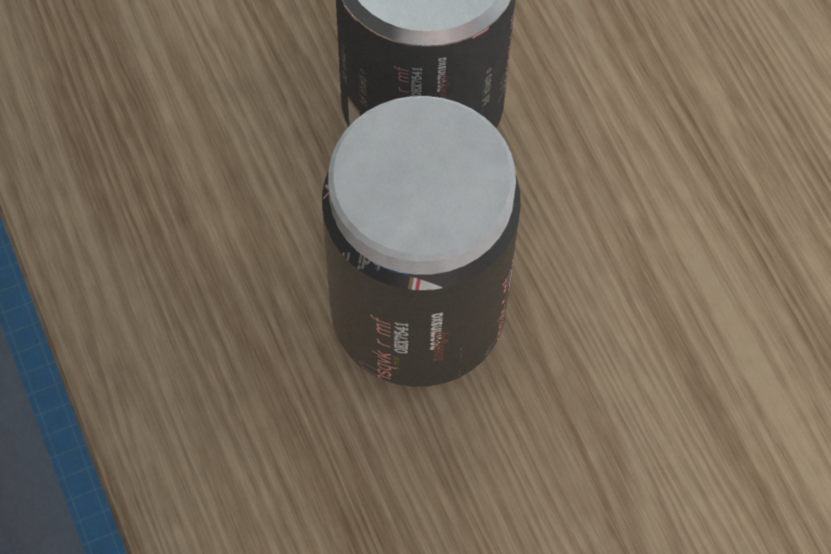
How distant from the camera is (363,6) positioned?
694 mm

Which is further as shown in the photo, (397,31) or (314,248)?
(314,248)

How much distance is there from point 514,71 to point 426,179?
179mm

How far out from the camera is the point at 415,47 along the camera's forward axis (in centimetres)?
69.3

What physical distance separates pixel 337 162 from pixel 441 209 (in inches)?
1.69

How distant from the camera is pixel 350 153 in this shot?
25.64 inches

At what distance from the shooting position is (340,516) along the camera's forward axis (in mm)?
720

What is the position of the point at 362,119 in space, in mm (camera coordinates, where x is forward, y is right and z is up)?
(657, -20, 59)

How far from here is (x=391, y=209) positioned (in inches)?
25.25

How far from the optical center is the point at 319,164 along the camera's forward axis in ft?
2.589

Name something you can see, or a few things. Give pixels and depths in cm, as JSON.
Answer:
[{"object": "jar", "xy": [420, 239], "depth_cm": 63.7}]

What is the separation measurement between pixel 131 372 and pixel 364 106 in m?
0.150

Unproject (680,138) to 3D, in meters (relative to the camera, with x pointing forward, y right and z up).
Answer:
(0.797, 0.120, 0.062)

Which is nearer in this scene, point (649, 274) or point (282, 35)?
point (649, 274)

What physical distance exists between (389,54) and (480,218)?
0.098 metres

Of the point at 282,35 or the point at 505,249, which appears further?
the point at 282,35

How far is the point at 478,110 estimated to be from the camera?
2.470 ft

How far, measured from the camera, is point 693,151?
31.27 inches
